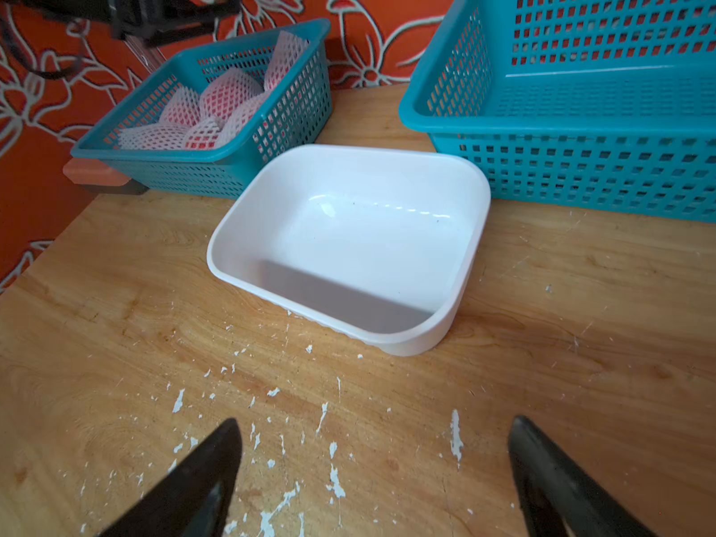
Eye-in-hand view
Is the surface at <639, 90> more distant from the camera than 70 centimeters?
no

